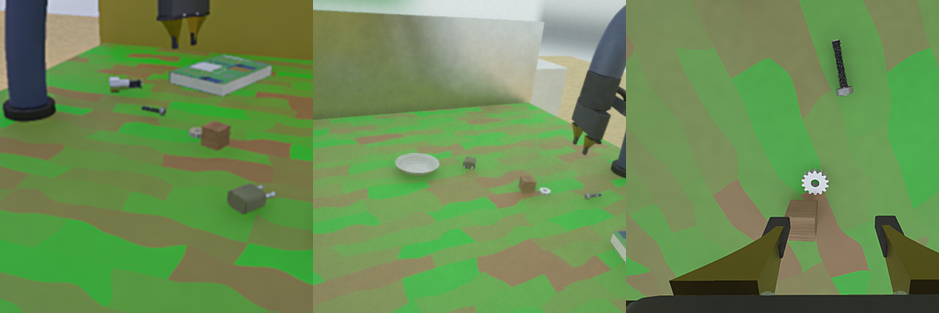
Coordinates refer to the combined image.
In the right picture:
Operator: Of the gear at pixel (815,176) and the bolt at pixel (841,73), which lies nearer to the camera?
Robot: The bolt
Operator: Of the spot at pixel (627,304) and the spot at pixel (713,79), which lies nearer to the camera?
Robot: The spot at pixel (627,304)
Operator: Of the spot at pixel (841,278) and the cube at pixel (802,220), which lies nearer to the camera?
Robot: The cube at pixel (802,220)
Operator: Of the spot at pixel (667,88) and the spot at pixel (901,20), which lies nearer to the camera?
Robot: The spot at pixel (901,20)
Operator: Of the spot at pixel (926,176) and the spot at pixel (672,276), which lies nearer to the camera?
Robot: The spot at pixel (926,176)
